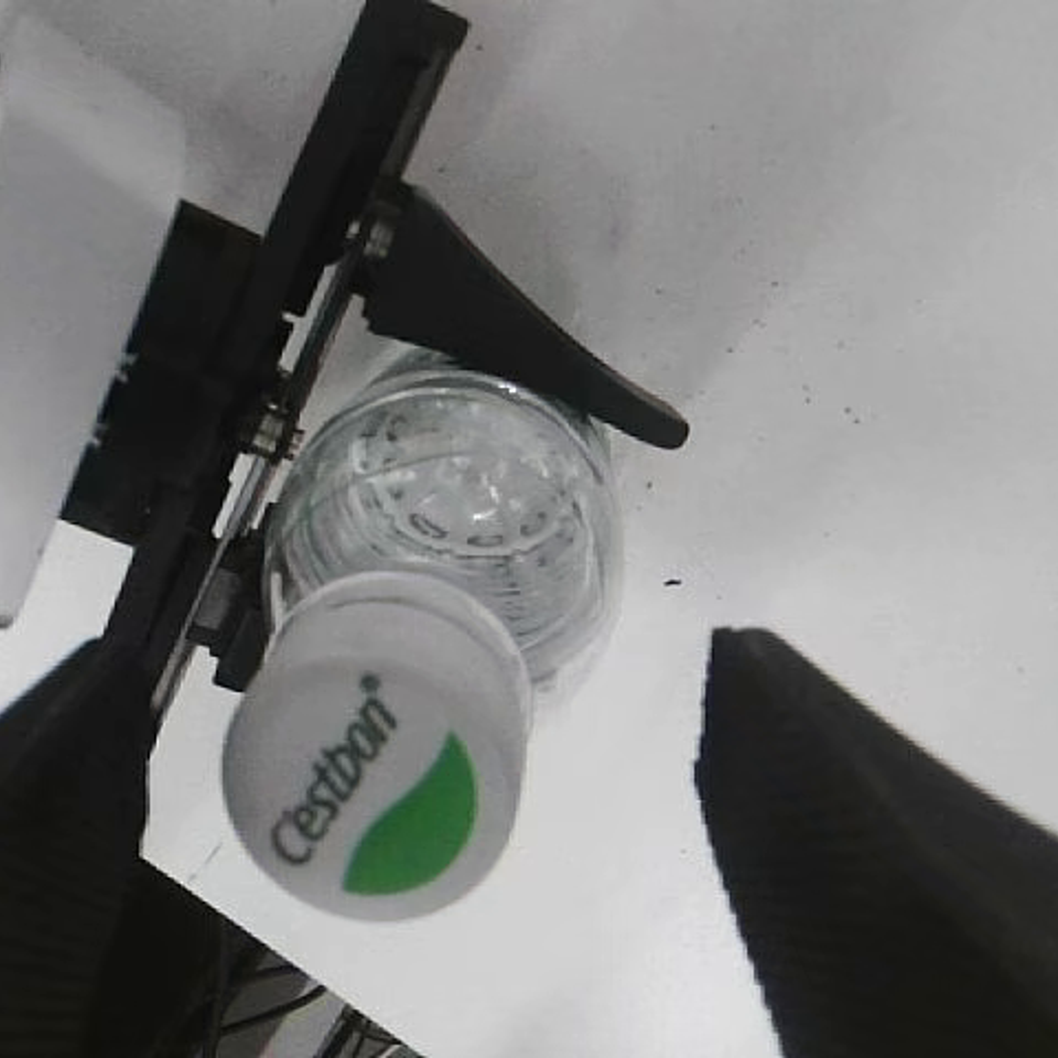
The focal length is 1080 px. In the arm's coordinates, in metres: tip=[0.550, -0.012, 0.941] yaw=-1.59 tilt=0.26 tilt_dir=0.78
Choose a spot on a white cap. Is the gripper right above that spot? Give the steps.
White cap: at (380, 728)
Where the gripper would land: (426, 715)
Offset right in the picture ≈ -0.002 m
Offset up in the picture ≈ 0.005 m
Picture right, in the arm's axes = (cos(yaw), sin(yaw)) = (cos(-1.59), sin(-1.59)) = (-0.019, -1.000)
Picture up, in the arm's axes = (-sin(yaw), cos(yaw)) = (1.000, -0.019)
Move = offset right × picture right + offset up × picture up = -0.002 × (-0.019, -1.000) + 0.005 × (1.000, -0.019) = (0.005, 0.002) m
Target = tip + move = (0.550, -0.012) + (0.005, 0.002) = (0.555, -0.010) m
Distance to move = √(0.005² + 0.002²) = 0.005 m
Lined up (within 0.02 m)? 0.005 < 0.02, so yes
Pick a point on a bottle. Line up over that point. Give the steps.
Bottle: at (444, 552)
Where the gripper would land: (426, 715)
Offset right in the picture ≈ -0.006 m
Offset up in the picture ≈ 0.003 m
Picture right, in the arm's axes = (cos(yaw), sin(yaw)) = (cos(-1.59), sin(-1.59)) = (-0.019, -1.000)
Picture up, in the arm's axes = (-sin(yaw), cos(yaw)) = (1.000, -0.019)
Move = offset right × picture right + offset up × picture up = -0.006 × (-0.019, -1.000) + 0.003 × (1.000, -0.019) = (0.003, 0.006) m
Target = tip + move = (0.550, -0.012) + (0.003, 0.006) = (0.553, -0.006) m
Distance to move = √(0.003² + 0.006²) = 0.007 m
Lined up before moving (within 0.02 m)? 0.007 < 0.02, so yes
